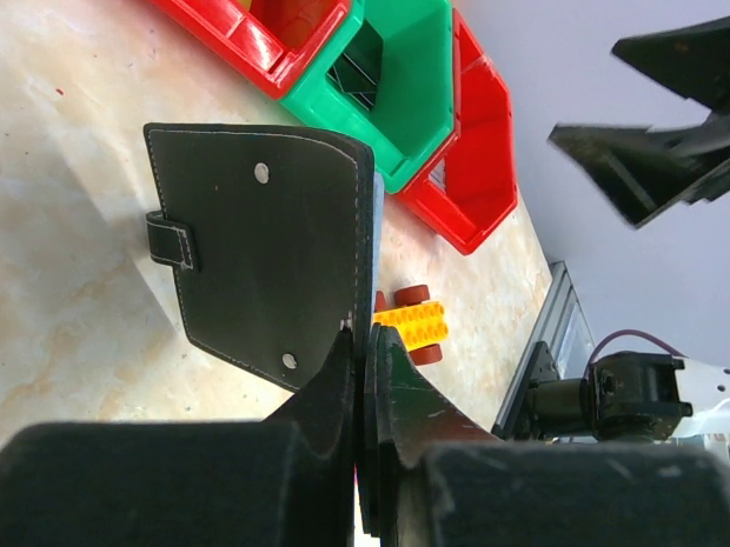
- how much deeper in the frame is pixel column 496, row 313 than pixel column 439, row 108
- 7.3 inches
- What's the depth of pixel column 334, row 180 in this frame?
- 5.4 inches
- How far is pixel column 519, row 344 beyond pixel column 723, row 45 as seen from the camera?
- 11.9 inches
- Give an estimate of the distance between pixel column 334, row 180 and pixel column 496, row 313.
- 18.4 inches
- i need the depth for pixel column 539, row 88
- 28.2 inches
